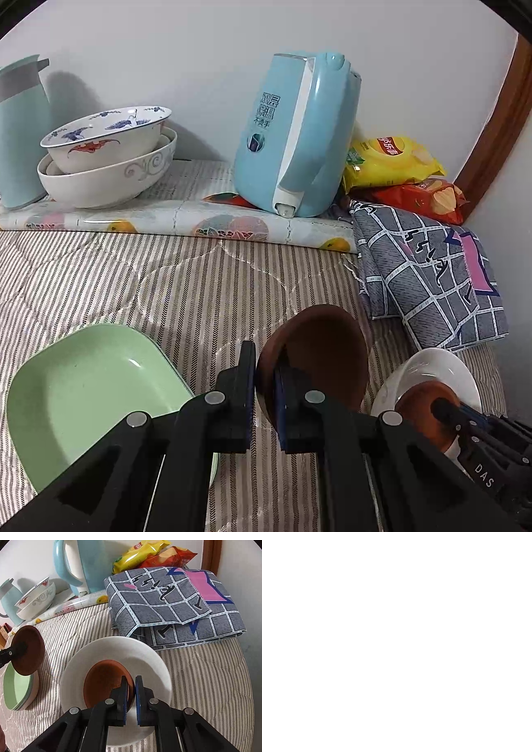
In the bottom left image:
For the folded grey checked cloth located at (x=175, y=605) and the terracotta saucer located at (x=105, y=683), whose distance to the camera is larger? The folded grey checked cloth is more distant.
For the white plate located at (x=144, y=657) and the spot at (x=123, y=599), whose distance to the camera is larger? The spot at (x=123, y=599) is more distant.
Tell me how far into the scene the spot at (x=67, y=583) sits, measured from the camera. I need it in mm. Somewhere near 378 mm.
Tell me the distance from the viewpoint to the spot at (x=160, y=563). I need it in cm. It's roughly 20.0 cm from the lens.
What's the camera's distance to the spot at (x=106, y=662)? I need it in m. I'd estimate 0.129 m.
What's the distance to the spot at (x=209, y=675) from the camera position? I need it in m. Maybe 0.146 m.
